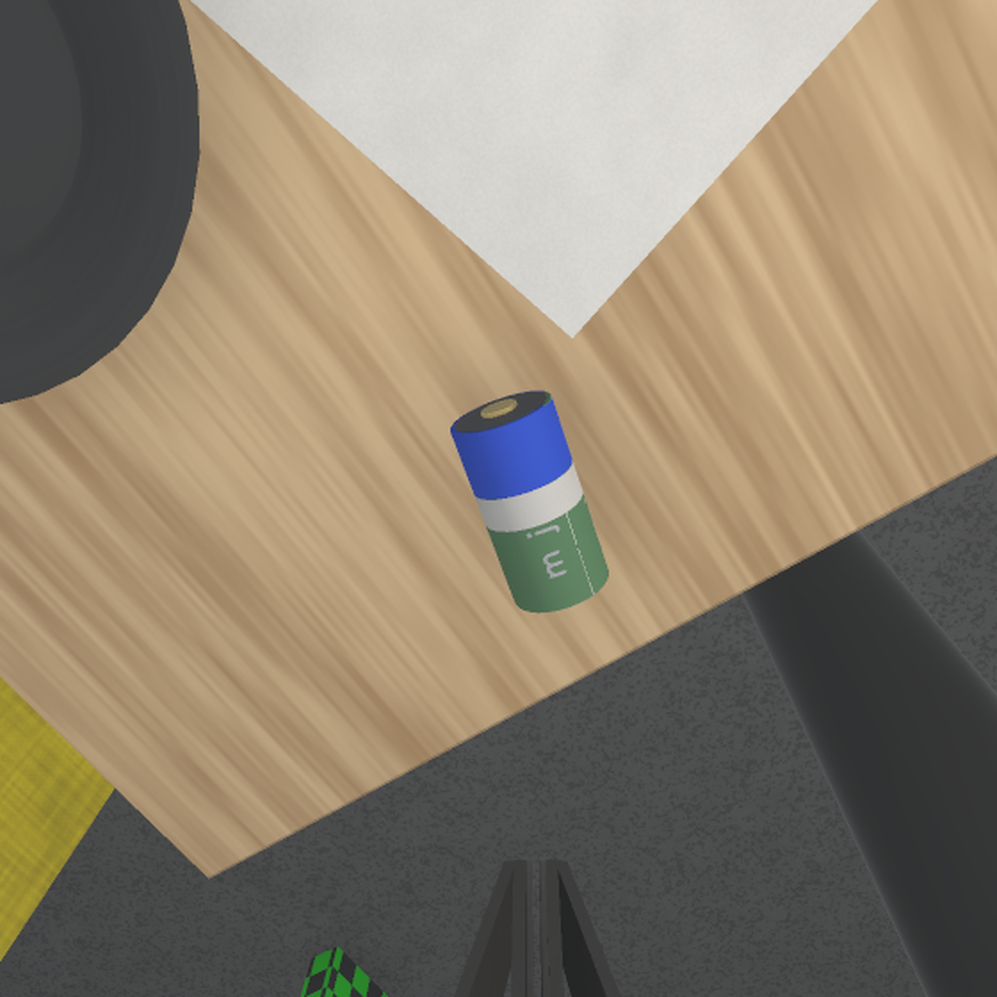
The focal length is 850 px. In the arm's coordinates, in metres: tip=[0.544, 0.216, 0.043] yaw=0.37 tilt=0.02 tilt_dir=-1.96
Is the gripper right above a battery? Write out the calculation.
Battery: at (531, 501)
Going straight down, the gripper lands at: (536, 552)
Error right in the image ≈ 0.000 m
Error up in the image ≈ 0.013 m
Image right, in the arm's axes = (cos(yaw), sin(yaw)) = (cos(0.37), sin(0.37)) = (0.932, 0.362)
Image up, in the arm's axes = (-sin(yaw), cos(yaw)) = (-0.362, 0.932)
Move = error right * image right + error up * image up = 0.000 * (0.932, 0.362) + 0.013 * (-0.362, 0.932) = (-0.005, 0.012) m
New position = tip + move = (0.544, 0.216) + (-0.005, 0.012) = (0.539, 0.228) m
Distance to move = sqrt((-0.005)^2 + 0.012^2) = 0.013 m
Lined up (within 0.02 m)? 0.013 < 0.02, so yes
